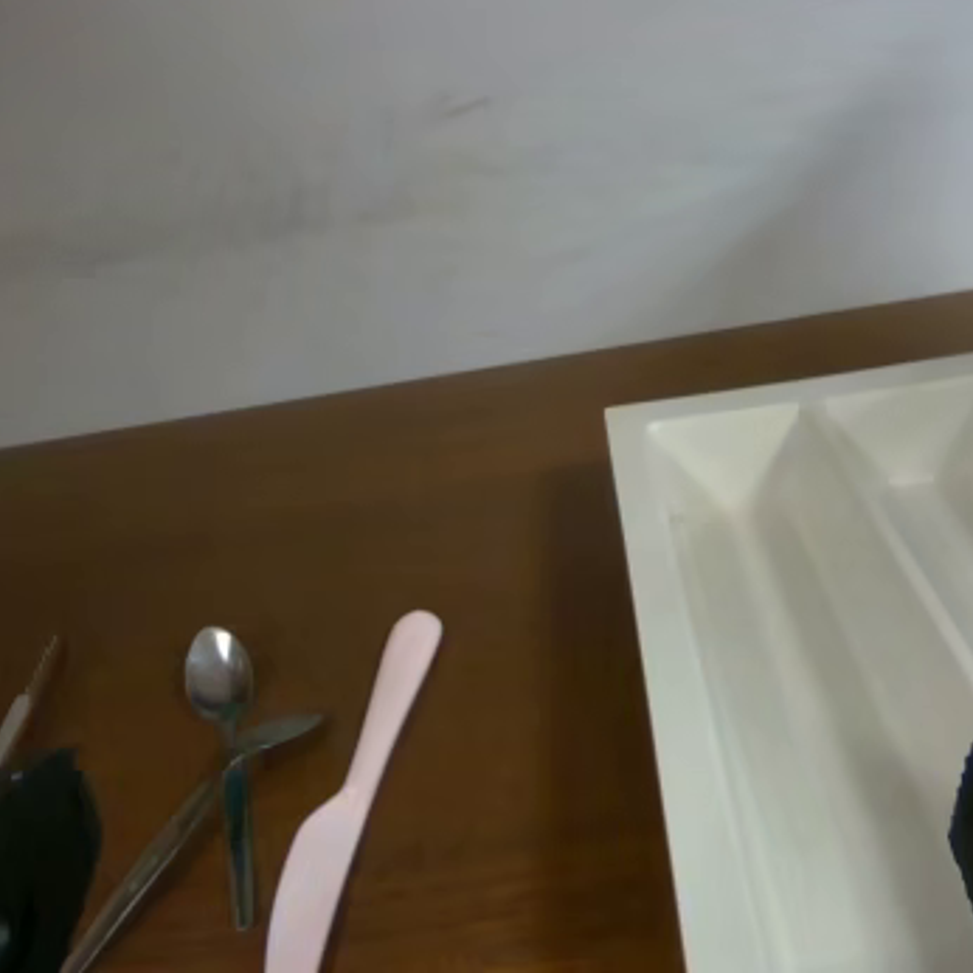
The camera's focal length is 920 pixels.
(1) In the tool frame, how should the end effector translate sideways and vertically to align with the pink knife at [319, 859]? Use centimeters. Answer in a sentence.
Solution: It's 7 centimeters to the left and 18 centimeters down in the gripper's frame.
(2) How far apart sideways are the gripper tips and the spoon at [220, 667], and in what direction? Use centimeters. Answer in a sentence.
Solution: For the fingers to line up with the spoon at [220, 667], the hand should shift 13 centimeters to the left.
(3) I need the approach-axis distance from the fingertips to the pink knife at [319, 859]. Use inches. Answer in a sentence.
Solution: Projected onto the approach axis, the distance from the fingertips to the pink knife at [319, 859] comes to 6 inches.
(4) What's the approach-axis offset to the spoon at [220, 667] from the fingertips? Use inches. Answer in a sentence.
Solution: Looking down the gripper's axis, the fingertips are behind the spoon at [220, 667] by 9 inches.
